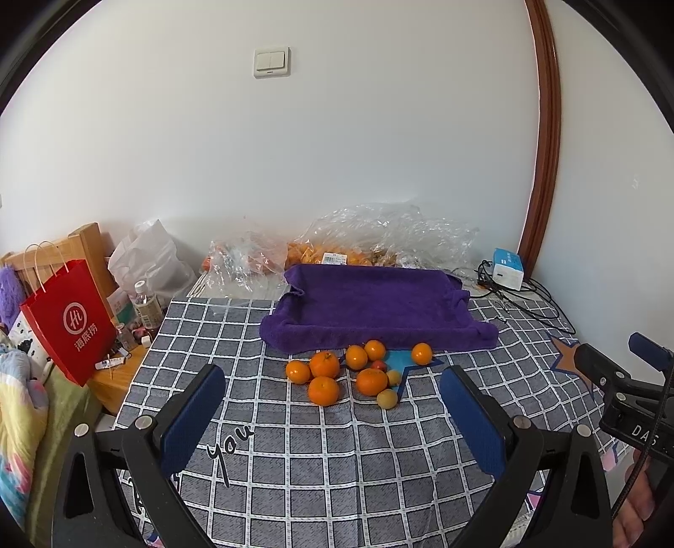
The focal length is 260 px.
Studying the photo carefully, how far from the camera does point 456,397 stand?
9.1 centimetres

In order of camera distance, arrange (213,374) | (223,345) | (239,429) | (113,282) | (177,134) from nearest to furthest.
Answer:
1. (213,374)
2. (239,429)
3. (223,345)
4. (177,134)
5. (113,282)

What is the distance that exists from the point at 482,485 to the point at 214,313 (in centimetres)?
48.4

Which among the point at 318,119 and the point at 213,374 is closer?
the point at 213,374

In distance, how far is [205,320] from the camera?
42.7 cm

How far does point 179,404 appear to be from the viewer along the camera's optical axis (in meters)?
0.072

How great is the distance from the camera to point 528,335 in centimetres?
41.2

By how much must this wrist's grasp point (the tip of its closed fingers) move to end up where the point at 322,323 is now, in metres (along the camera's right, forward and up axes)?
(-0.016, 0.307, -0.018)

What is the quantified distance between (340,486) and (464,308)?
0.367 m

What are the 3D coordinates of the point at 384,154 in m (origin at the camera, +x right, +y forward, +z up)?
(0.129, 0.566, 0.342)

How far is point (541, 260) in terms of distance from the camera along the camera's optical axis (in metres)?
0.620

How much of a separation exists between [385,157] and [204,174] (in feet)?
1.533

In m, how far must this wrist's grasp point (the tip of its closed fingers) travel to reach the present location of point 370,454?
0.194

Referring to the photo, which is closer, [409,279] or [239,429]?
[239,429]

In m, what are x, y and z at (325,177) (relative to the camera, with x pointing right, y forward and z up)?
(-0.017, 0.596, 0.285)

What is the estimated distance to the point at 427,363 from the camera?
363 millimetres

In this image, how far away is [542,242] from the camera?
61.2 centimetres

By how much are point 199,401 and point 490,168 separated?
796mm

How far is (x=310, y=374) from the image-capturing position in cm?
33.6

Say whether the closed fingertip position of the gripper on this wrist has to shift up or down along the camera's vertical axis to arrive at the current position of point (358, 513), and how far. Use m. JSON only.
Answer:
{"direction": "down", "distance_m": 0.189}

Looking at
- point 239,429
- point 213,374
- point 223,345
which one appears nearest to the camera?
point 213,374

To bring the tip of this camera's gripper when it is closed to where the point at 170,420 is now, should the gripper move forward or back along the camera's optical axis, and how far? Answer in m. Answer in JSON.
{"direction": "back", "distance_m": 0.067}

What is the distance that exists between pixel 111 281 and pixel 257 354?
0.582m

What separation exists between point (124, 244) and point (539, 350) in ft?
3.353

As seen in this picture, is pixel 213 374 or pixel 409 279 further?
pixel 409 279

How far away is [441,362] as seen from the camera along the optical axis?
373 mm

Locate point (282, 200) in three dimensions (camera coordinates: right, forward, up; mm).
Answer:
(-128, 624, 234)
